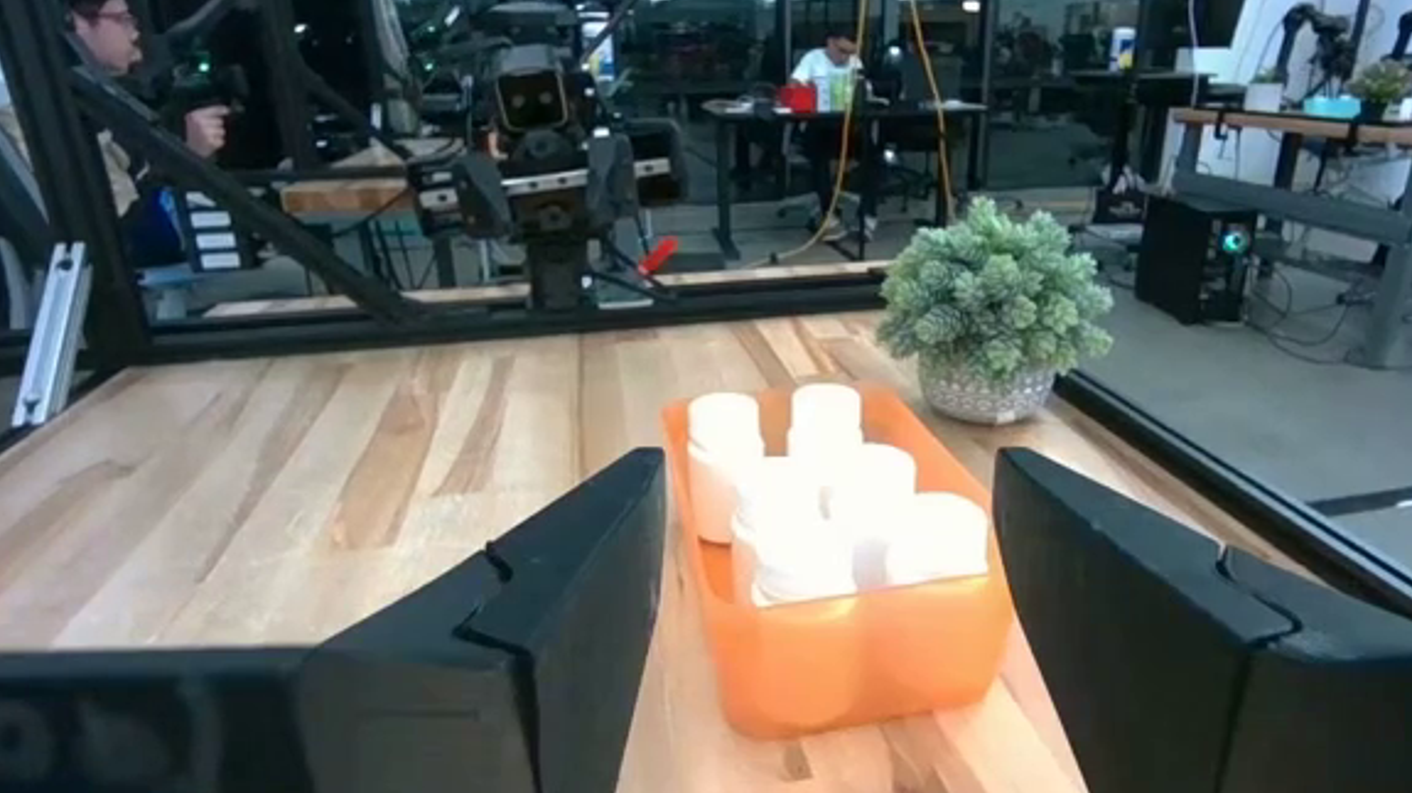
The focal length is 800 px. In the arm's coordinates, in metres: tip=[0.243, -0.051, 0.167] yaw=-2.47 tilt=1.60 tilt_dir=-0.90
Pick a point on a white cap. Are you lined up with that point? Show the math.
White cap: at (828, 403)
Spot straight below the gripper: below the picture
Offset right in the picture ≈ 0.016 m
Offset up in the picture ≈ 0.287 m
Picture right, in the arm's axes = (cos(yaw), sin(yaw)) = (cos(-2.47), sin(-2.47)) = (-0.783, -0.622)
Picture up, in the arm's axes = (-sin(yaw), cos(yaw)) = (0.622, -0.783)
Move = offset right × picture right + offset up × picture up = 0.016 × (-0.783, -0.622) + 0.287 × (0.622, -0.783) = (0.166, -0.235) m
Goal = tip + move = (0.243, -0.051) + (0.166, -0.235) = (0.409, -0.286) m
Length of the move = √(0.166² + (-0.235)²) = 0.288 m
Lined up (within 0.02 m)? 0.288 ≥ 0.02, so no
